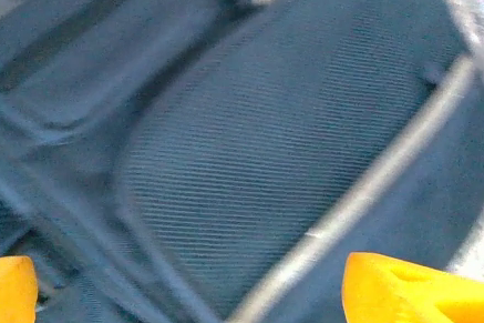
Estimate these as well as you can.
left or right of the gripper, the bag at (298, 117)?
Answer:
Right.
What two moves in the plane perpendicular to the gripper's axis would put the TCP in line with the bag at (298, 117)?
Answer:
Right by 5.7 cm / down by 2.5 cm.
